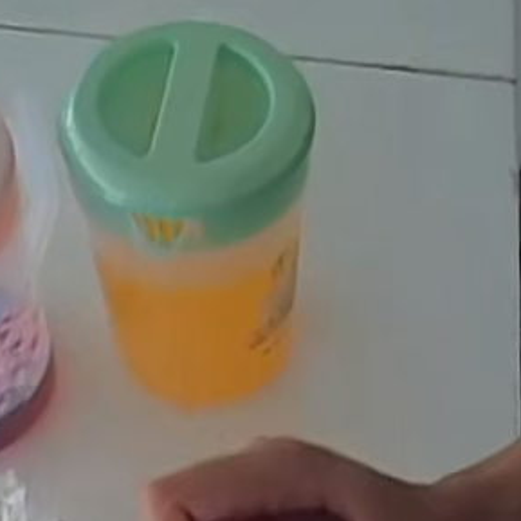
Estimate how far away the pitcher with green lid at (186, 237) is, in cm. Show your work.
Edges: (186, 22), (186, 407)
Real span ≈ 21.8 cm
Span in the image = 407 - 22 = 385 px
Focal length ≈ 1110 px
Depth = focal length · real span / span in the image = 1110 · 21.8 / 385 = 62.9 cm
